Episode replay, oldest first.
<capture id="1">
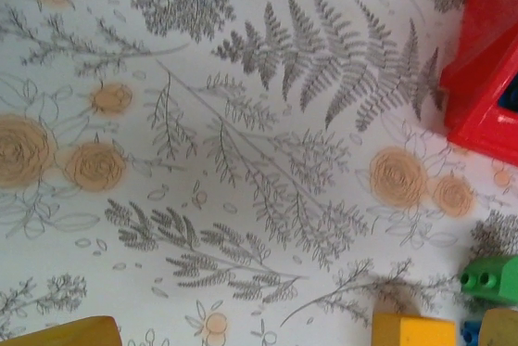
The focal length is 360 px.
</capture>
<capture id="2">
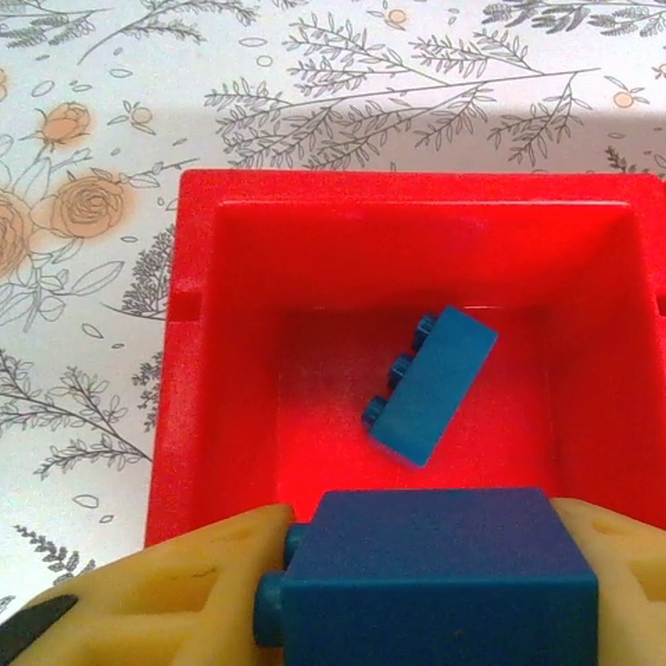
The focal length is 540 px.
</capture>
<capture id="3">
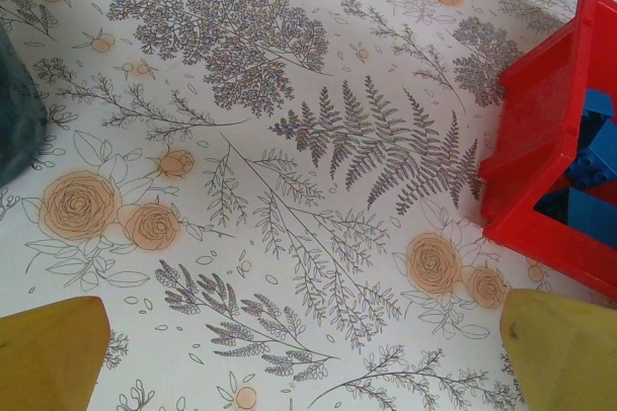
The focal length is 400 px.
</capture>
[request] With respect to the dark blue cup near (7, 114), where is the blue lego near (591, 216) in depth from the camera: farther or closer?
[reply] Farther
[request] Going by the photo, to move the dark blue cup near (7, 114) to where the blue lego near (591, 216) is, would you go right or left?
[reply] Right
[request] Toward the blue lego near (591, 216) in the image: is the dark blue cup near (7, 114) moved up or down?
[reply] Down
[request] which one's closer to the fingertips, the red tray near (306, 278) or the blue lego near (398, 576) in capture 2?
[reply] The blue lego
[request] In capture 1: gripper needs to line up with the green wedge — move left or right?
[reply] Right
